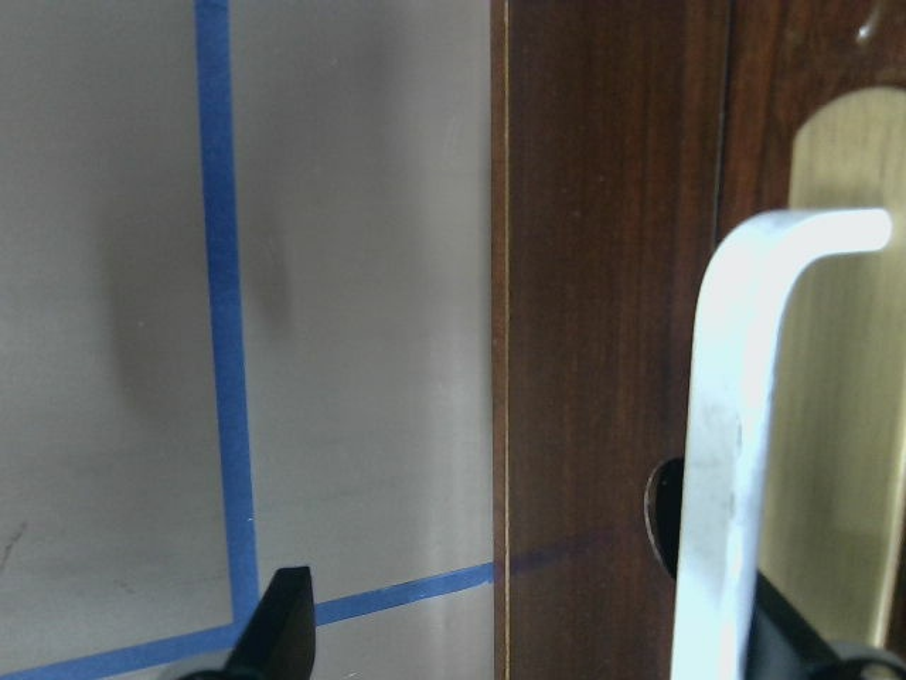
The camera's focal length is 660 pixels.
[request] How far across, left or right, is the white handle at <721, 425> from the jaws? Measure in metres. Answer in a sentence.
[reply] The horizontal offset in the image from the tool tip to the white handle at <721, 425> is 0.034 m right.
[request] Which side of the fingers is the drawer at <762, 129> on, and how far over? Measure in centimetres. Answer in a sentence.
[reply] The side offset from the fingertips to the drawer at <762, 129> works out to 5.6 cm right.
